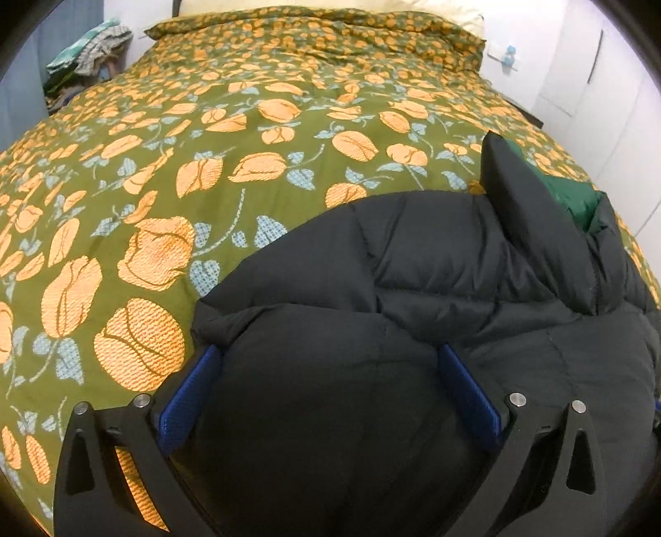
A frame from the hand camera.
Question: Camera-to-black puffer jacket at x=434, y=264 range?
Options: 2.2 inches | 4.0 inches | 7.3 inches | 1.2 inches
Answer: 4.0 inches

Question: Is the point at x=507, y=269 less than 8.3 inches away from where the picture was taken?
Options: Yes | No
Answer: Yes

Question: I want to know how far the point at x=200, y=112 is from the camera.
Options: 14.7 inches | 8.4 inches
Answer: 8.4 inches

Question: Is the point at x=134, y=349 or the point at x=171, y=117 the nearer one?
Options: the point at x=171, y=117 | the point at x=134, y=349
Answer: the point at x=134, y=349

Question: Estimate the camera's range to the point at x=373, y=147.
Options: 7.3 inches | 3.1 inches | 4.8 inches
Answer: 7.3 inches

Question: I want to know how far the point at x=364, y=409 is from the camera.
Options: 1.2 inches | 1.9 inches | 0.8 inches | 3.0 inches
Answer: 3.0 inches

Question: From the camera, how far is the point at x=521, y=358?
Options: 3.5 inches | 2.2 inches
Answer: 3.5 inches

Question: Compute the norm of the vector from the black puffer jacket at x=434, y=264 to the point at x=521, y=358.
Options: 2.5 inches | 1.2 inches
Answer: 2.5 inches

